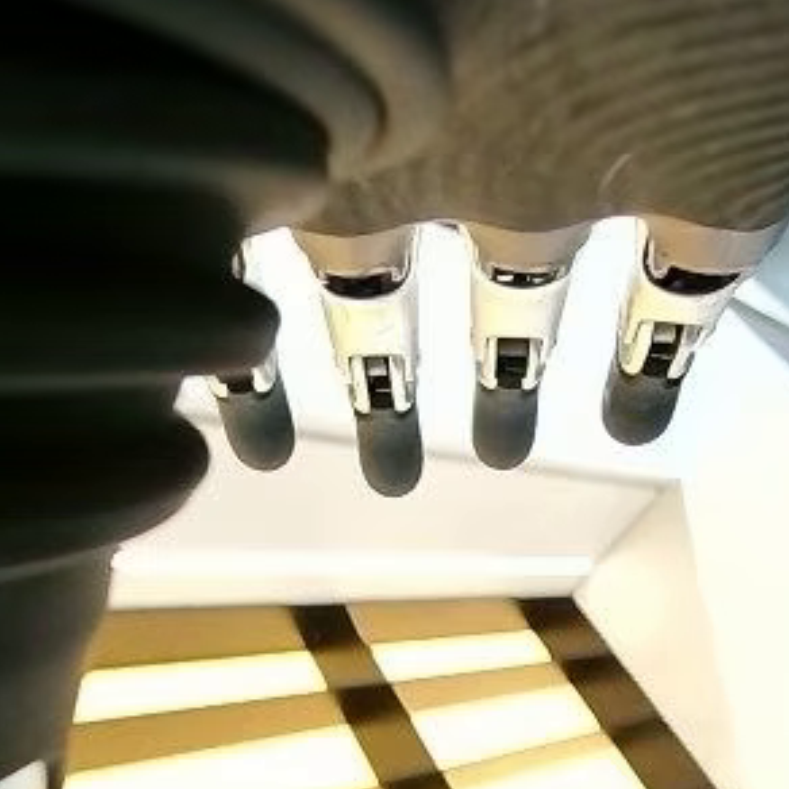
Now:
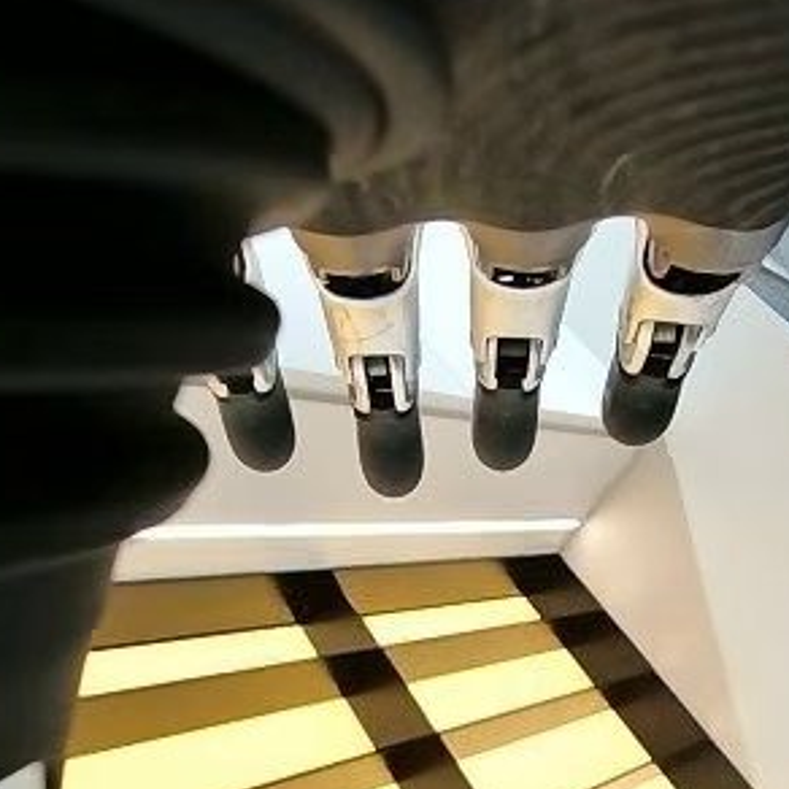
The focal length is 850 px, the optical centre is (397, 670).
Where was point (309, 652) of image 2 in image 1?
[317, 684]
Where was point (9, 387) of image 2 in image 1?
on the gripper
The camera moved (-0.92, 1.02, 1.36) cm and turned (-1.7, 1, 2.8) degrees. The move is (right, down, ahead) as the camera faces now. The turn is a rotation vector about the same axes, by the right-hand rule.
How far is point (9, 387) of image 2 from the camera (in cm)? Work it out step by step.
Same point in image 1: it moves with the camera, so can't triangulate
Estimated depth ≈ 5.4 cm
